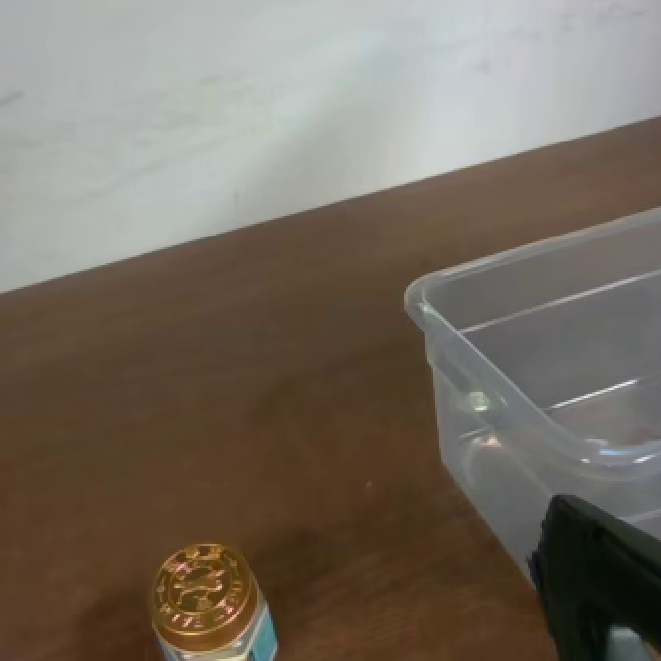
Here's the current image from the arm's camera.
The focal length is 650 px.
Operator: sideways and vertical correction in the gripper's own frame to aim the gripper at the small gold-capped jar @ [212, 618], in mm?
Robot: left by 7 mm, then down by 118 mm
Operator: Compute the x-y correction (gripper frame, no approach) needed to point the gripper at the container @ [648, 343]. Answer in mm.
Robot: right by 219 mm, then down by 94 mm
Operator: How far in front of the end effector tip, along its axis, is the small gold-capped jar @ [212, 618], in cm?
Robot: 7.7 cm
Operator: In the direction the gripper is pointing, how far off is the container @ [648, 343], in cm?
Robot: 22.5 cm
